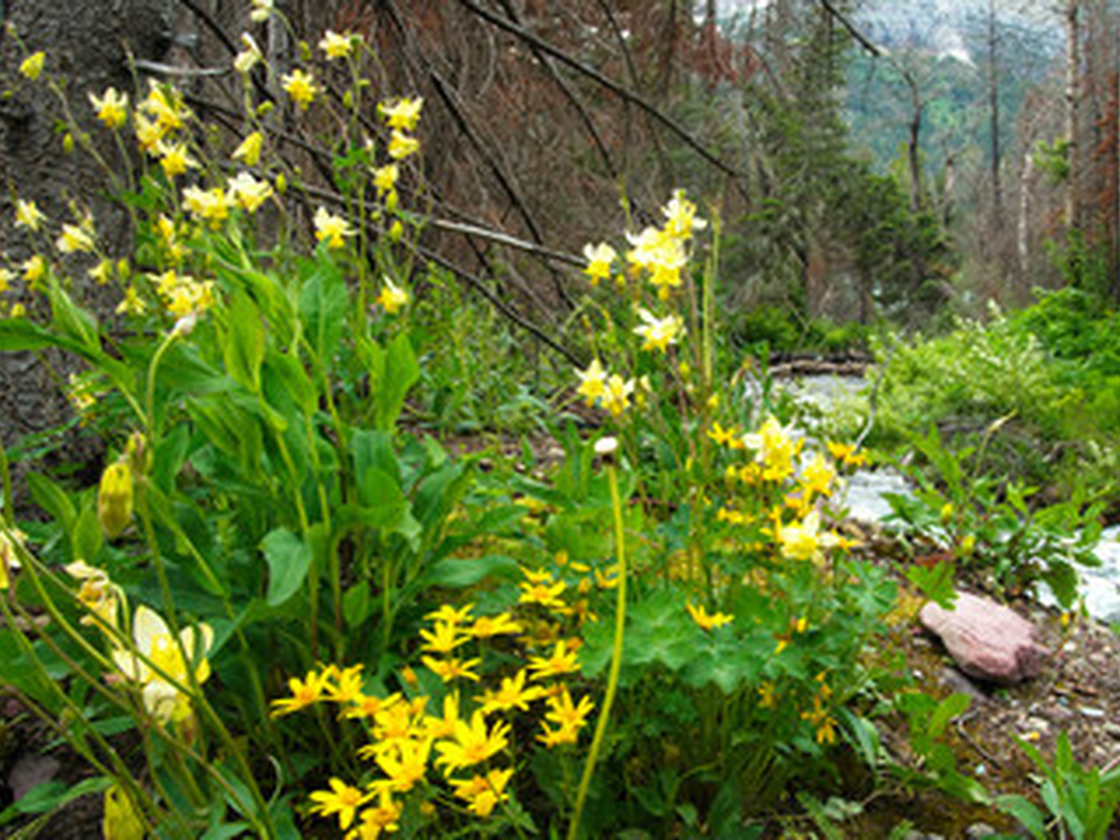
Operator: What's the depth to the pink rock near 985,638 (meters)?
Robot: 1.582 meters
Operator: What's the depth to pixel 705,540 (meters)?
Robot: 1.152 meters
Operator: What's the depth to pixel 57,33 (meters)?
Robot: 1.500 meters
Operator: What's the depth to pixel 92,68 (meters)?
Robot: 1.521 meters
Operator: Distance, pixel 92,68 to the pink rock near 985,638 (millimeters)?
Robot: 1584 millimeters
